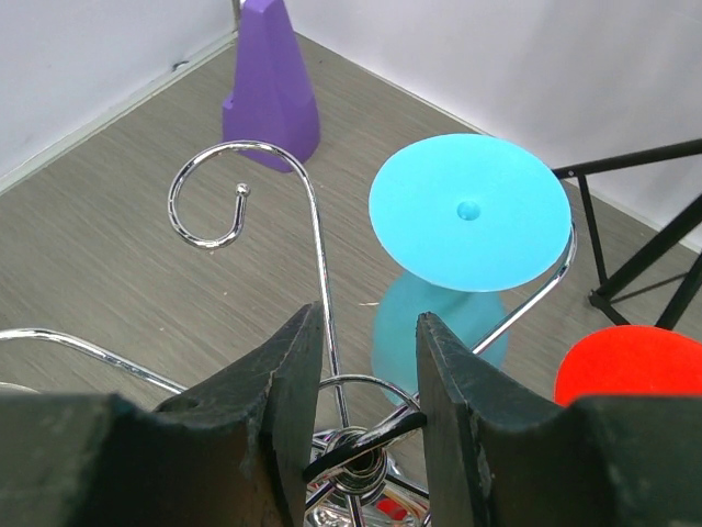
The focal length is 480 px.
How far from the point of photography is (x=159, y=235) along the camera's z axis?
0.56 m

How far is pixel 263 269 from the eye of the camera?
55.0cm

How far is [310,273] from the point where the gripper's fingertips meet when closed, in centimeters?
40.4

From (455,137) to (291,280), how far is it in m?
0.38

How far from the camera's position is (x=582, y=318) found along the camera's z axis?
21.37 inches

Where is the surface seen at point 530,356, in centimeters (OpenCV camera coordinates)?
(20.0, 10.3, 51.5)

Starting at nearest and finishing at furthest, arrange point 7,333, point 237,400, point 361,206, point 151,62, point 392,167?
point 237,400
point 392,167
point 7,333
point 361,206
point 151,62

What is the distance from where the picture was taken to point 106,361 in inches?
18.82

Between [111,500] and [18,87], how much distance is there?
72.3 cm

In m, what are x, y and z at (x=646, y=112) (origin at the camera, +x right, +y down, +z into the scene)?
(0.359, -0.183, 0.551)

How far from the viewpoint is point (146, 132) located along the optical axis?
64.6 centimetres

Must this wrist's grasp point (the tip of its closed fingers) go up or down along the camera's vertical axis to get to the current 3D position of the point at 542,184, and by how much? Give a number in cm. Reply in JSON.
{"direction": "up", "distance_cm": 4.8}

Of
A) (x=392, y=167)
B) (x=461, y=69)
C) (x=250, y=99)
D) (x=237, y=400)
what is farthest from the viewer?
(x=461, y=69)

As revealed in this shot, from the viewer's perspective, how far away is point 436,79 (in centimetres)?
70.3

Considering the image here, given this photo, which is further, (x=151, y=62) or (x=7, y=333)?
(x=151, y=62)

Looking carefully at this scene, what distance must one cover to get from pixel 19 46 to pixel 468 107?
0.58 metres

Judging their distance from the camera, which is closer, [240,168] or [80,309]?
[80,309]

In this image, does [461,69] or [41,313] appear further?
[461,69]

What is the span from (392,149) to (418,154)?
49.1 centimetres

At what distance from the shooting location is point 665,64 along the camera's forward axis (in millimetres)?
506

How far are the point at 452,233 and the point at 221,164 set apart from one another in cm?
51.4

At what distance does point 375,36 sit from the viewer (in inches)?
28.12

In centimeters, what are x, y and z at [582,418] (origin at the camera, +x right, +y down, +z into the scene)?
(1.9, 1.2, 3.7)

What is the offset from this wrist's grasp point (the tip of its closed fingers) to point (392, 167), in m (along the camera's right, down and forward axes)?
(0.010, -0.055, 0.035)

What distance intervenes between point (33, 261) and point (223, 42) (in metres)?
0.45

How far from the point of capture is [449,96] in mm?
708

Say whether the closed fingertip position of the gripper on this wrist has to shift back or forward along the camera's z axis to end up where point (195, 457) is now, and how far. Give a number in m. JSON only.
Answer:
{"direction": "back", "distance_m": 0.101}
